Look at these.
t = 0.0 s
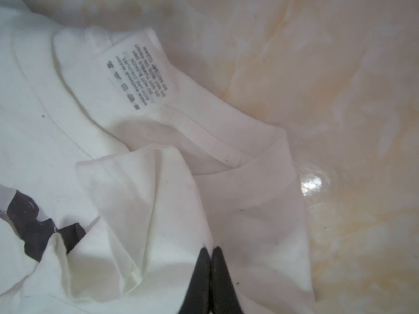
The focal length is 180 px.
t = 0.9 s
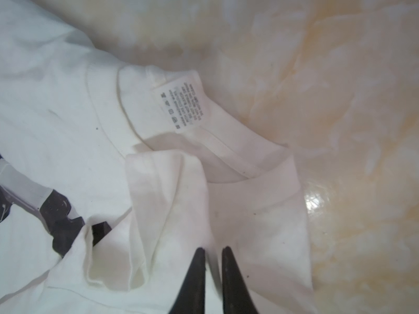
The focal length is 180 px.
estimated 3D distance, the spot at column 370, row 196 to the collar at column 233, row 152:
9 cm
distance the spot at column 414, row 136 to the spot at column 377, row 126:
2 cm
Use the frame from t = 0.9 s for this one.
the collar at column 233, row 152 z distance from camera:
13 cm
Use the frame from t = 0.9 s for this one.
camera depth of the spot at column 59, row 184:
17 cm
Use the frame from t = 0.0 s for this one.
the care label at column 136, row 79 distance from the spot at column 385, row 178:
14 cm
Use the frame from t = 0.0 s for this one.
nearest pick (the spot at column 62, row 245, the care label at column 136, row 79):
The care label at column 136, row 79
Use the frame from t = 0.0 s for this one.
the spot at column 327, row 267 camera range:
11 cm
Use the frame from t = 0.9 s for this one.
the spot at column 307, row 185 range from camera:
12 cm
